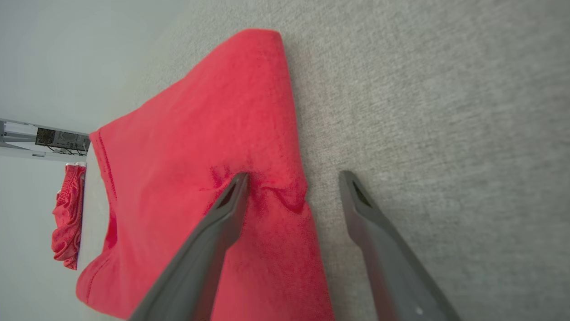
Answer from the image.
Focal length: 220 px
If I drew a straight line from the spot at (x=348, y=308) to the spot at (x=263, y=59), how long would it be in metres?
=> 0.118 metres
If I drew a straight line from the spot at (x=495, y=271) to the spot at (x=514, y=208), how long would it be in metres?
=> 0.020 metres
If I drew a straight line from the spot at (x=364, y=85) to the spot at (x=352, y=108), how long would it be in metres?
=> 0.011 metres
Looking at this photo, is the spot at (x=398, y=247) farther from the camera than the spot at (x=348, y=308)?
=> no
Would you say the spot at (x=364, y=85) sits under 0.2 metres away from the camera?
=> yes
What depth would a depth sensor at the camera report for the spot at (x=495, y=271) in metres?
=> 0.066 metres
